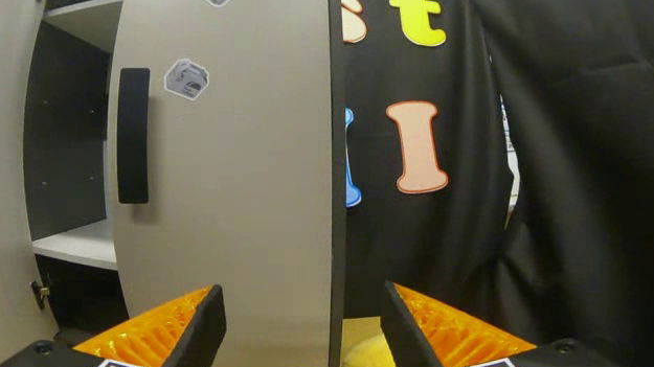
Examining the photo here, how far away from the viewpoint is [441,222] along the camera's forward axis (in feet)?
3.141

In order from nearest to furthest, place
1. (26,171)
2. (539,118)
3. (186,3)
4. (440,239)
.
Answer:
(186,3) → (26,171) → (539,118) → (440,239)

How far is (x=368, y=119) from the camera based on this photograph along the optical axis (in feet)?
2.986

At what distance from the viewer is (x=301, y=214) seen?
16.15 inches

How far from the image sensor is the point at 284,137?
393 millimetres

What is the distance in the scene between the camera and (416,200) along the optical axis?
94.4 cm

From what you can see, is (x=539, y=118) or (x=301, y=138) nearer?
(x=301, y=138)

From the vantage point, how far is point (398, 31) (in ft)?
3.083

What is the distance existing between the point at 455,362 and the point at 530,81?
975 millimetres

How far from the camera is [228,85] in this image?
370 millimetres

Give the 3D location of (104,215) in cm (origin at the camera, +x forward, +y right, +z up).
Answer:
(68.8, -54.5, -10.8)

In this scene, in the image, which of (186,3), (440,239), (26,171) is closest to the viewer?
(186,3)

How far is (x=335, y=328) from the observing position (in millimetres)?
441

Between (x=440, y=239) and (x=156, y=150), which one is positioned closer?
(x=156, y=150)

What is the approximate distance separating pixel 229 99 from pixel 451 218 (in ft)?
2.634

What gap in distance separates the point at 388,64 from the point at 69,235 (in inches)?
37.91

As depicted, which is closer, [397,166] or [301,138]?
[301,138]

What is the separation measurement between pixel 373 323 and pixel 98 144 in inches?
36.35

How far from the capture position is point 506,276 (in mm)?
922

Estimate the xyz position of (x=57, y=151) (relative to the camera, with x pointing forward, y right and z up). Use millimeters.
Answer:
(508, -543, 56)

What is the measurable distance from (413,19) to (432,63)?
0.626ft

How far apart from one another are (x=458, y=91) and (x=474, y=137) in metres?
0.176

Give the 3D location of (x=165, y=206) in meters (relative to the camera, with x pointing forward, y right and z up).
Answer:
(0.368, -0.193, -0.036)
